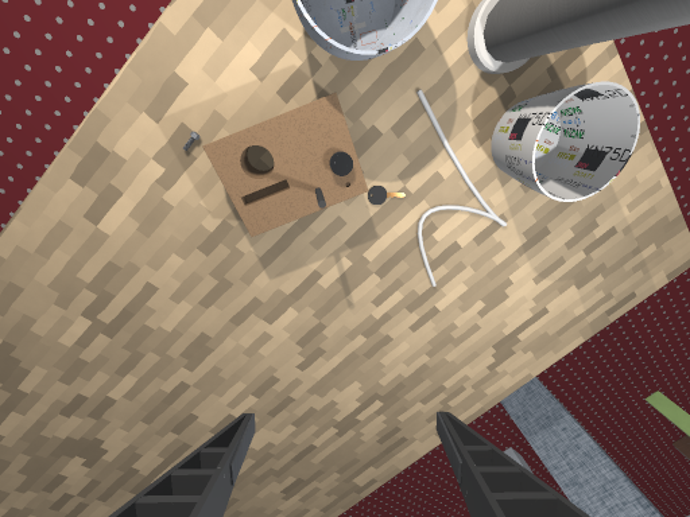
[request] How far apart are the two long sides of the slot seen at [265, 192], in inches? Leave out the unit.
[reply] 0.5
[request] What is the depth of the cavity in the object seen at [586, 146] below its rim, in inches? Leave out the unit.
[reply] 4.0
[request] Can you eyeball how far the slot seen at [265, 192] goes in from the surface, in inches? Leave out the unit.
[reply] 0.8
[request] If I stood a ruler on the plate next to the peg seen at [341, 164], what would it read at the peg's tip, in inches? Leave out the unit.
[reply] 0.4
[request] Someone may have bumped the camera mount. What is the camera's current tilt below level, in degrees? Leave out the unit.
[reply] 64
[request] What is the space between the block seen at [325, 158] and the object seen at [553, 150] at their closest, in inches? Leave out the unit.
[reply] 7.3
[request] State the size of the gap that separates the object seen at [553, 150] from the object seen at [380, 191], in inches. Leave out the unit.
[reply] 5.3
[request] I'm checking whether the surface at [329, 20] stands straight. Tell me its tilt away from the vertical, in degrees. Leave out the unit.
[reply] 90
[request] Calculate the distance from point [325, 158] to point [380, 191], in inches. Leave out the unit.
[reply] 4.5
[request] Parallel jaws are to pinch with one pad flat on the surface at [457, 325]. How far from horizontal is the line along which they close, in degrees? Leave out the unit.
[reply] 90
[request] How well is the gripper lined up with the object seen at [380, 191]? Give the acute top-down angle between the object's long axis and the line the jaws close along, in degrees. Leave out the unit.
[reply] 2
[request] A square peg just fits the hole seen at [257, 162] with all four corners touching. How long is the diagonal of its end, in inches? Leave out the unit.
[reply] 1.5
